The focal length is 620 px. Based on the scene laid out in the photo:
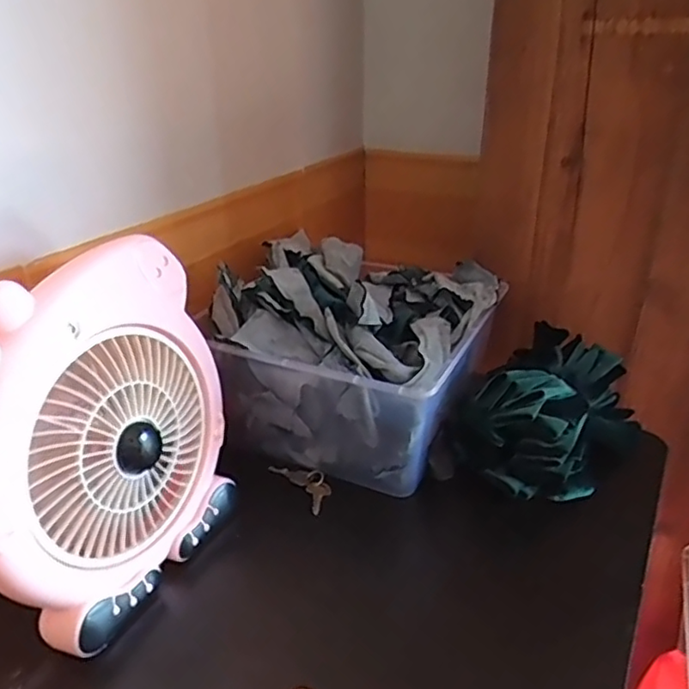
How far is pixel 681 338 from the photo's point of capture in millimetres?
745

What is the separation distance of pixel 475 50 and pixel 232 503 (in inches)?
22.09

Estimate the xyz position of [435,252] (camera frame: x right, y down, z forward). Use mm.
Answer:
(165, -168, 1126)

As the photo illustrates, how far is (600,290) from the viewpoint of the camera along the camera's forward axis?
29.14 inches

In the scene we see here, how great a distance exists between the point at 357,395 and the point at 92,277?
257 mm

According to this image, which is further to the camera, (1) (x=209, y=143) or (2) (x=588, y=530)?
(1) (x=209, y=143)

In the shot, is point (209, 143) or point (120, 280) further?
point (209, 143)

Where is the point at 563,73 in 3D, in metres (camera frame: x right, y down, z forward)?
(0.235, -0.291, 0.666)

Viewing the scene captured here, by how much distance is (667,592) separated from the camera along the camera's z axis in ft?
3.049

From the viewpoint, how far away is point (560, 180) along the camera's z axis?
711 millimetres

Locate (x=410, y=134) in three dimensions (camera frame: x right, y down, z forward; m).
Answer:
(0.101, -0.323, 0.956)

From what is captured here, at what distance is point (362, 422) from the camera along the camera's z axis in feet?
1.982

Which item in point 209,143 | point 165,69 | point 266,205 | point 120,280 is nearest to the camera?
point 120,280

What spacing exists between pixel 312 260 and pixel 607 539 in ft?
1.415

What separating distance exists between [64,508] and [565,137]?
2.053 feet

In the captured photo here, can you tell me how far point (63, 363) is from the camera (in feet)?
1.416

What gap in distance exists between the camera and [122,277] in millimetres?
480

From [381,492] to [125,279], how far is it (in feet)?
1.091

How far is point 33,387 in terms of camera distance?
0.418 m

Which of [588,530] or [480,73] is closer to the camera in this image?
[588,530]

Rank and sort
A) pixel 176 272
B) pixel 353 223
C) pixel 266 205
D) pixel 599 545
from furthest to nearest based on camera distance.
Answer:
pixel 353 223 → pixel 266 205 → pixel 599 545 → pixel 176 272

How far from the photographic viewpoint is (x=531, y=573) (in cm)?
58.5

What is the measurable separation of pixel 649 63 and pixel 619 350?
34.8 cm
